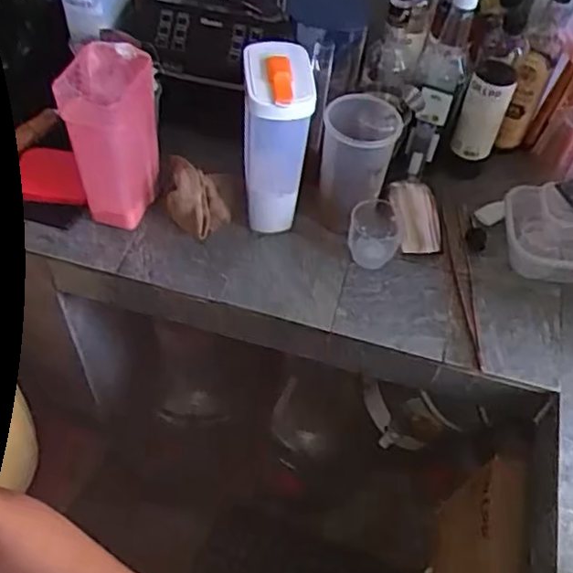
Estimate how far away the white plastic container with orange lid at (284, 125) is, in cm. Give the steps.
Opposite edges: (277, 40), (278, 233)
Physical size ≈ 25.5 cm
Size in pixels = sqrt((278 - 277)^2 + (233 - 40)^2) = 193 px
Focal length ≈ 660 px
Depth = focal length * physical size / size in pixels = 660 * 25.5 / 193 = 87.2 cm
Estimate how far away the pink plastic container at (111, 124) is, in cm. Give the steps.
Opposite edges: (100, 41), (113, 227)
Physical size ≈ 24.4 cm
Size in pixels = sqrt((113 - 100)^2 + (227 - 41)^2) = 186 px
Depth = focal length * physical size / size in pixels = 660 * 24.4 / 186 = 86.6 cm
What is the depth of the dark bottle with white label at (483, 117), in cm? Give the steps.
Opposite edges: (500, 61), (466, 160)
Physical size ≈ 15.7 cm
Size in pixels = sqrt((500 - 466)^2 + (160 - 61)^2) = 105 px
Depth = focal length * physical size / size in pixels = 660 * 15.7 / 105 = 98.7 cm
